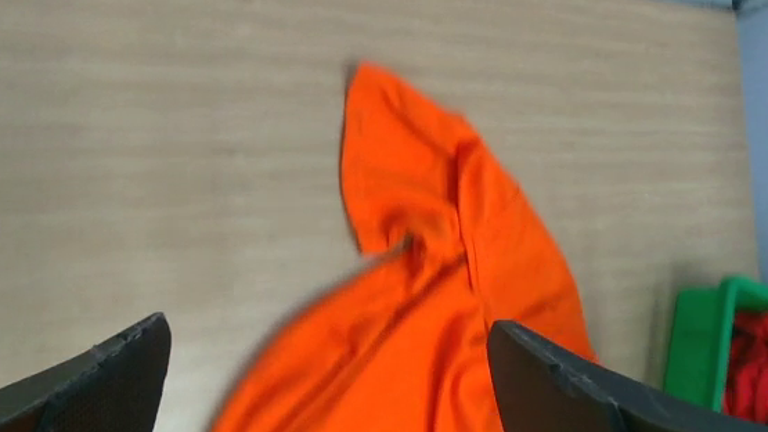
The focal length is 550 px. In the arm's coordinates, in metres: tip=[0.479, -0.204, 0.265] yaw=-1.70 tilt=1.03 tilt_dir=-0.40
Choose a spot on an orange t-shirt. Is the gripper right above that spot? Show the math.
Orange t-shirt: at (428, 344)
Spot straight below the gripper: (192, 321)
Error right in the picture ≈ 0.182 m
Error up in the picture ≈ -0.020 m
Picture right, in the arm's axes = (cos(yaw), sin(yaw)) = (cos(-1.70), sin(-1.70)) = (-0.129, -0.992)
Picture up, in the arm's axes = (-sin(yaw), cos(yaw)) = (0.992, -0.129)
Move = error right × picture right + error up × picture up = 0.182 × (-0.129, -0.992) + (-0.020) × (0.992, -0.129) = (-0.043, -0.178) m
Target = tip + move = (0.479, -0.204) + (-0.043, -0.178) = (0.436, -0.382) m
Distance to move = √((-0.043)² + (-0.178)²) = 0.183 m
Lined up (within 0.02 m)? 0.183 ≥ 0.02, so no
